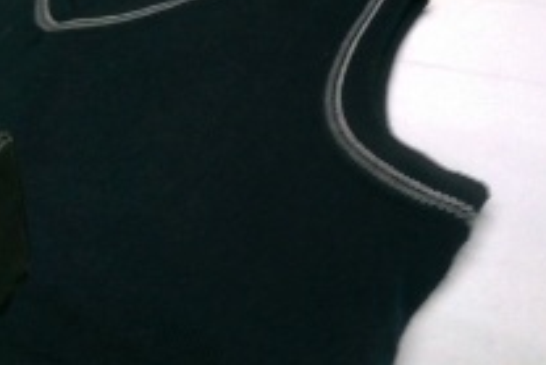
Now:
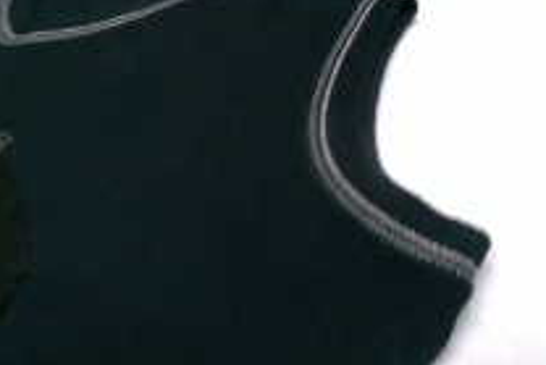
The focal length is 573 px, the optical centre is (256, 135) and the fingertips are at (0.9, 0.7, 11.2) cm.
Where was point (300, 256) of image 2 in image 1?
[316, 202]
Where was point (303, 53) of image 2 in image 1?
[320, 37]
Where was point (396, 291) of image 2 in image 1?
[401, 230]
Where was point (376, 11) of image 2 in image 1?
[389, 1]
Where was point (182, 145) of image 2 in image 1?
[209, 113]
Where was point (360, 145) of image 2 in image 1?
[373, 114]
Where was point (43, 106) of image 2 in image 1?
[83, 81]
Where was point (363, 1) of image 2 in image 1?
out of view
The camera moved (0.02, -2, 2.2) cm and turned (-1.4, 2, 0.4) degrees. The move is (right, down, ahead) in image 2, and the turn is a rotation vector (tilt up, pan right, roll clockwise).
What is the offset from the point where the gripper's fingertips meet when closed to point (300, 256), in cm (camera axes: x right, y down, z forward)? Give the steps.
In image 1: (316, 202)
Lens distortion: small
With the camera's turn undone = (316, 202) rotated by (1.4, -2, -0.4) degrees = (296, 187)
Parallax in y = 187 - 256 = -69 px
Pixels from centre = 187 - 135 = 52 px
Depth = (focal length * move down - pixels from centre * move ahead) / parallax = (573 * (-2) - 52 * 2.2) / (-69) = (-1146 - 114.4) / (-69) = -1260.4 / (-69) = 18.3 cm
Right of the camera = (x - centre x) * depth / focal length = (300 - 256) * 18.3 / 573 = 1.4 cm
Down from the camera = (y - centre y) * depth / focal length = (256 - 135) * 18.3 / 573 = 3.9 cm
Offset = (right, down, depth) - fingertips = (1.4, 3.9, 18.3) - (0.9, 0.7, 11.2) = (0.5, 3.2, 7.1) cm
Is that point where the fingertips would close? no
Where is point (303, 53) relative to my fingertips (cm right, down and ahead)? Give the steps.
In image 1: (320, 37)
Lens distortion: small
With the camera's turn undone = (320, 37) rotated by (1.4, -2, -0.4) degrees = (299, 22)
Parallax in y = 22 - 53 = -31 px
Pixels from centre = 22 - 135 = -113 px
Depth = (focal length * move down - pixels from centre * move ahead) / parallax = (573 * (-2) - (-113) * 2.2) / (-31) = (-1146 - (-248.6)) / (-31) = -897.4 / (-31) = 28.9 cm
Right of the camera = (x - centre x) * depth / focal length = (303 - 256) * 28.9 / 573 = 2.4 cm
Down from the camera = (y - centre y) * depth / focal length = (53 - 135) * 28.9 / 573 = -4.1 cm
Offset = (right, down, depth) - fingertips = (2.4, -4.1, 28.9) - (0.9, 0.7, 11.2) = (1.5, -4.8, 17.7) cm
Is that point where the fingertips would close? no
